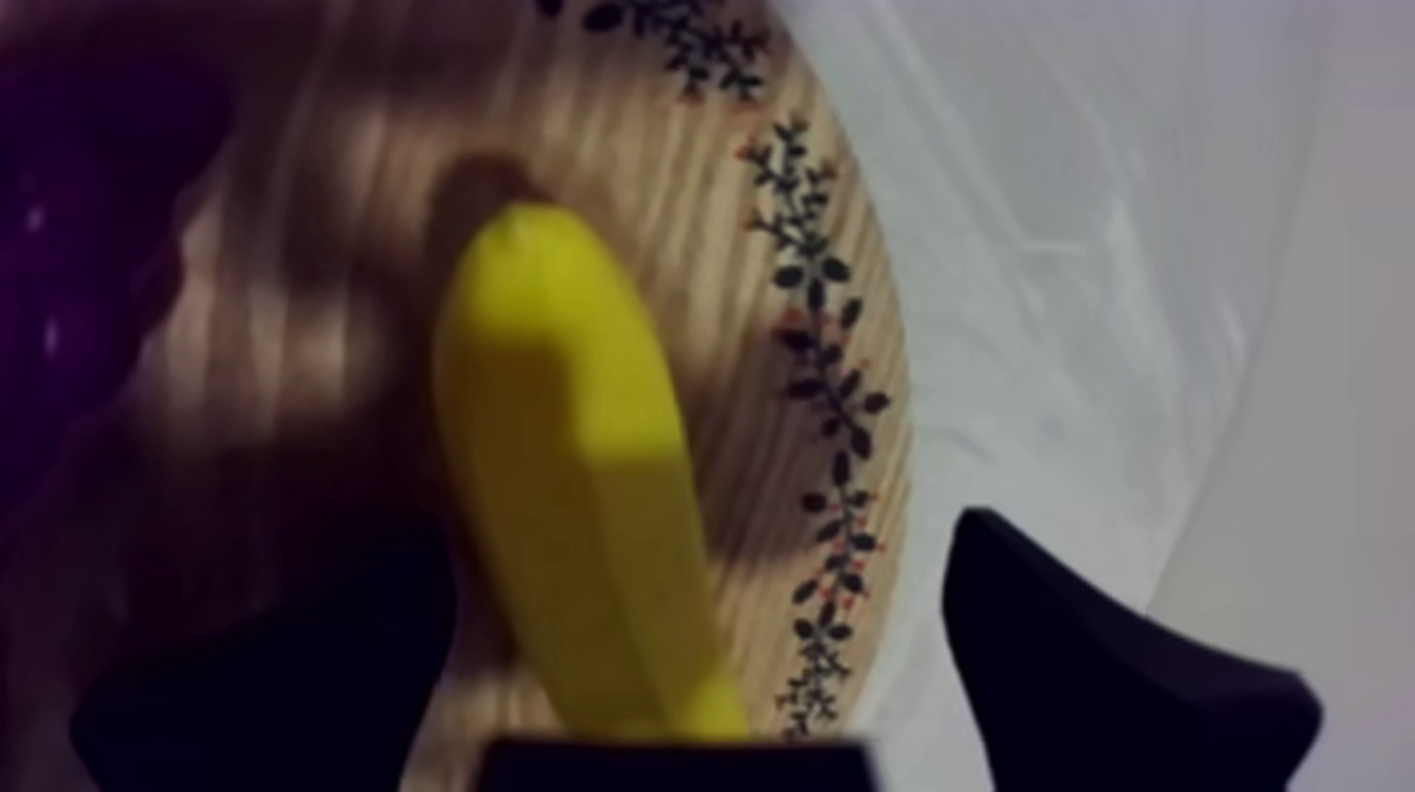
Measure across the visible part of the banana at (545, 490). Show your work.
Physical size ≈ 3.3 cm
Opposite edges: (464, 508), (689, 459)
Apparent size = √((689 − 464)² + (508 − 459)²) = 230 px
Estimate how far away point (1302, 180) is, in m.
0.377
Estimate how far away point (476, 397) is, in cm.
9.8
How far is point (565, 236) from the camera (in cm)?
9.0
